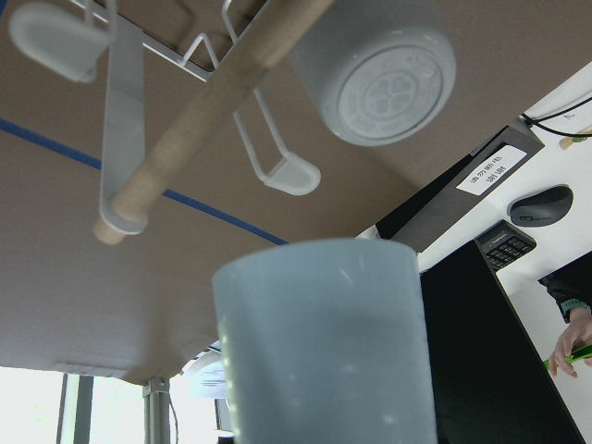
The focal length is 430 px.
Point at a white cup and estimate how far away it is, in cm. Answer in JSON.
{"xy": [321, 323], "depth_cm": 11.1}
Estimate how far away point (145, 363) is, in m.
0.662
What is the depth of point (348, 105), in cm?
17.3
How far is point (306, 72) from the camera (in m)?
0.185
